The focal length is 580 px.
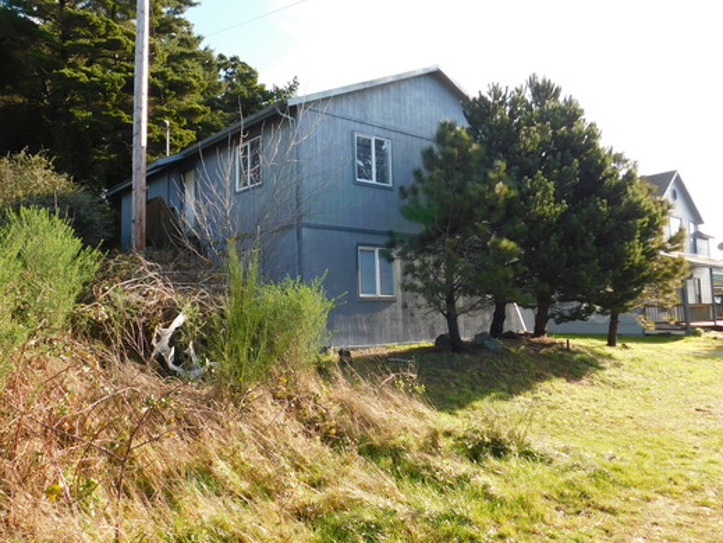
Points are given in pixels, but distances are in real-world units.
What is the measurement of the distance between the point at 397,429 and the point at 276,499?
72.5 inches

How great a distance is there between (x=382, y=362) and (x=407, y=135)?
24.8 ft

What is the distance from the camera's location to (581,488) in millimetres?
5316

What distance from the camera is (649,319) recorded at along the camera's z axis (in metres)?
24.5

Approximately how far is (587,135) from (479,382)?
701 cm

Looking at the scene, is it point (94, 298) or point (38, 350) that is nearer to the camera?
point (38, 350)

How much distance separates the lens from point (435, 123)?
16786mm

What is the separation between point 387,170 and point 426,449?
10.5 meters

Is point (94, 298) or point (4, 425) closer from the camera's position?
point (4, 425)

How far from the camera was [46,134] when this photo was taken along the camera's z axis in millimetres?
24894

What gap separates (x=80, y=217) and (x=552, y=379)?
40.5 ft

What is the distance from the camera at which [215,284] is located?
843 centimetres

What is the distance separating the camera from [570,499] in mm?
5077

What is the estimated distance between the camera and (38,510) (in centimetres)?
333

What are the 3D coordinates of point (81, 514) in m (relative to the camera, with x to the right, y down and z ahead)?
(-1.68, 1.45, 3.45)

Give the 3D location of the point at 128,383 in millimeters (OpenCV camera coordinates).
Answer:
(-2032, 977, 5007)

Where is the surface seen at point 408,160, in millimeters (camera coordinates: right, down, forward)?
(1281, -3025, 15767)

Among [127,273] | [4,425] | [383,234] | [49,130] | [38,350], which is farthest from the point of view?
[49,130]

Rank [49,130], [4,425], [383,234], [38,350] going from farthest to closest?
1. [49,130]
2. [383,234]
3. [38,350]
4. [4,425]

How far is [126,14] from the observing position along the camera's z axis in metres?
26.2

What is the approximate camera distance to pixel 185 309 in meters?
6.92

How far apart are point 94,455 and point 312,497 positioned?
1594 millimetres

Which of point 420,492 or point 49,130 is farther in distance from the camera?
point 49,130
